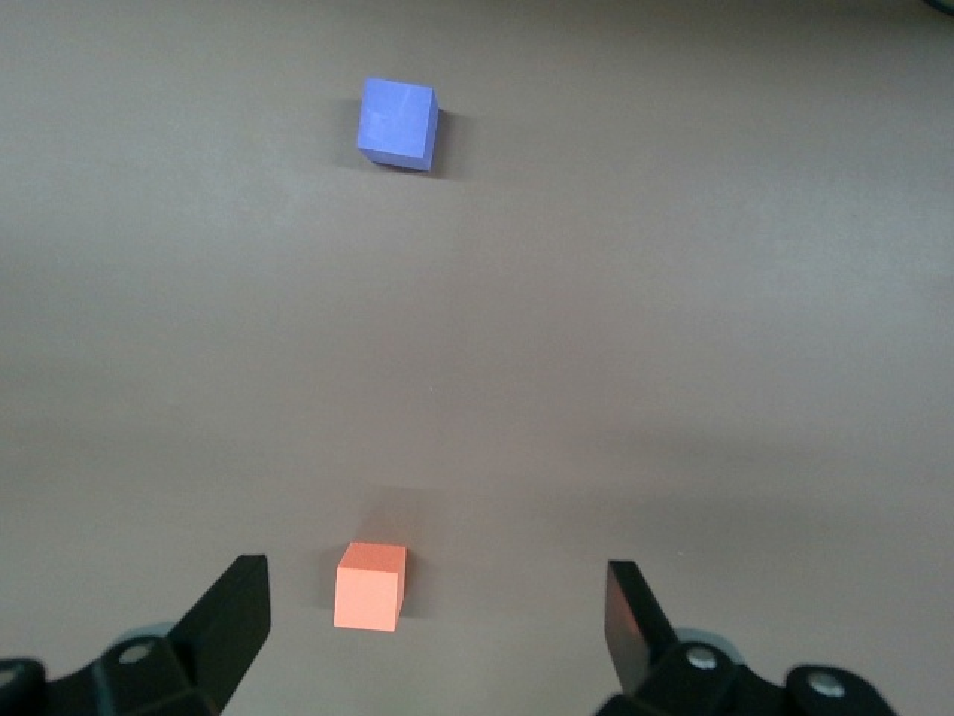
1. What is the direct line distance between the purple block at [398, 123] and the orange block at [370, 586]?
17.2in
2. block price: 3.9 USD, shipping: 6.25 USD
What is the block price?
The block price is 3.9 USD.
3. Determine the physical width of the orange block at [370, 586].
2.7in
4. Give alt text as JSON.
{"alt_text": "Two coloured blocks on a grey surface, seen above a black robot gripper"}
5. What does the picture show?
A blue block and an orange block sit on a plain grey surface, with two black gripper fingers at the bottom of the view.
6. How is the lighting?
The lighting is soft and a little dim, with faint shadows on the surface.
